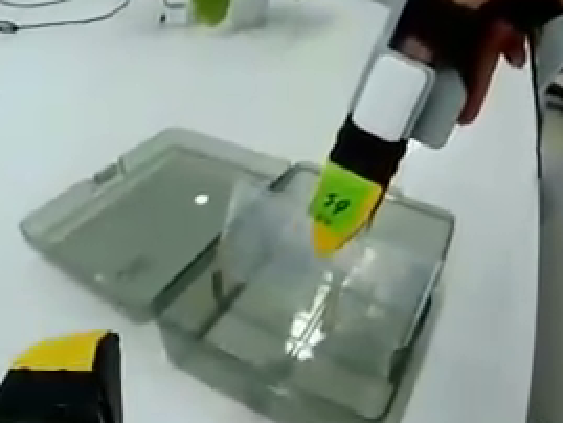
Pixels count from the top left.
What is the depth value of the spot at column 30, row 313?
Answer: 0.235 metres
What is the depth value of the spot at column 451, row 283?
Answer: 0.290 metres
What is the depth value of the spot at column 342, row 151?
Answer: 0.174 metres
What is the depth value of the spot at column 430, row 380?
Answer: 0.229 metres
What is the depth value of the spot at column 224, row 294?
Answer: 0.261 metres
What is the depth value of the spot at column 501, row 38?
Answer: 0.169 metres
